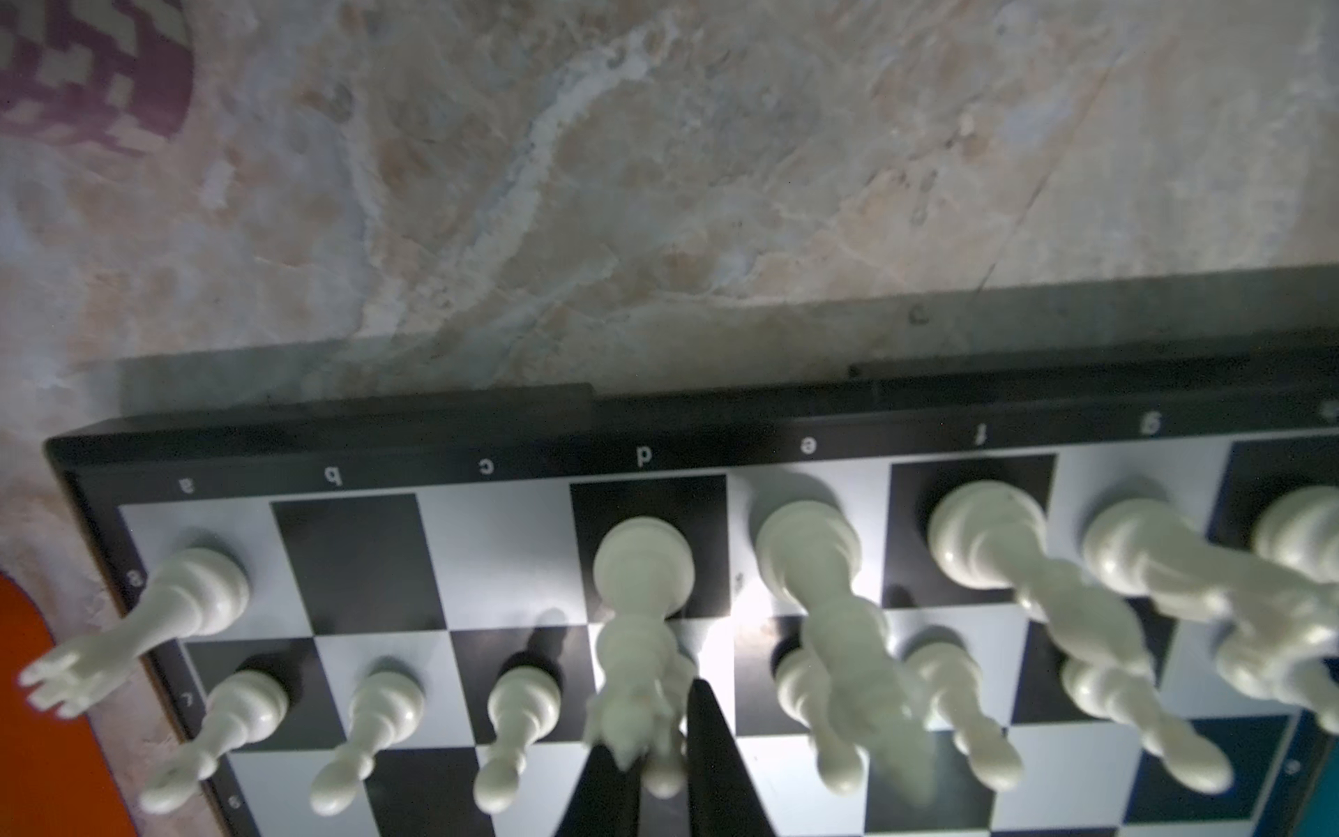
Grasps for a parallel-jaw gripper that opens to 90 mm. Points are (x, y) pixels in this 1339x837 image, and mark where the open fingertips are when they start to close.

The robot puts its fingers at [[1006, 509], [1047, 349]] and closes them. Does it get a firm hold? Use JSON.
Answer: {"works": false, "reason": "finger_hits_object"}

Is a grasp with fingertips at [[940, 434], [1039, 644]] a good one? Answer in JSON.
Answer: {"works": true}

